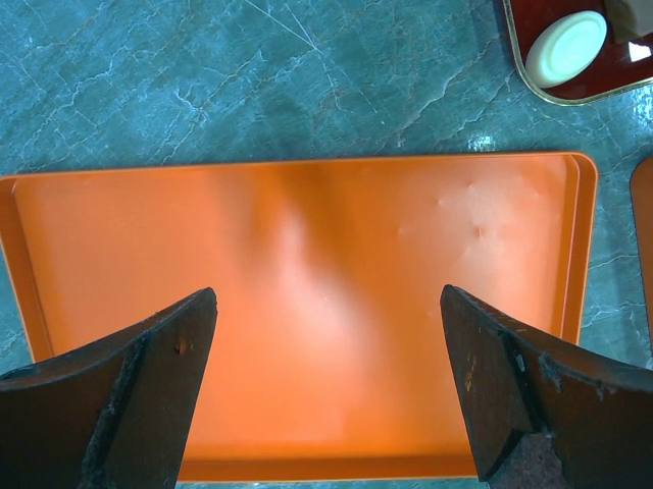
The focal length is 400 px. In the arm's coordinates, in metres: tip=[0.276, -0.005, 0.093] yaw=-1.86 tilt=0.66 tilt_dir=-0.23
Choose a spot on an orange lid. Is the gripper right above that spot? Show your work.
Orange lid: at (407, 223)
Going straight down, the gripper lands at: (335, 247)
Offset right in the image ≈ 0.041 m
Offset up in the image ≈ 0.014 m
Image right, in the arm's axes = (cos(yaw), sin(yaw)) = (cos(-1.86), sin(-1.86)) = (-0.285, -0.958)
Image up, in the arm's axes = (-sin(yaw), cos(yaw)) = (0.958, -0.285)
Move = offset right * image right + offset up * image up = 0.041 * (-0.285, -0.958) + 0.014 * (0.958, -0.285) = (0.002, -0.043) m
Goal = tip + move = (0.276, -0.005) + (0.002, -0.043) = (0.278, -0.048) m
Length of the move = sqrt(0.002^2 + (-0.043)^2) = 0.043 m
Lined up (within 0.02 m)? 0.043 >= 0.02, so no
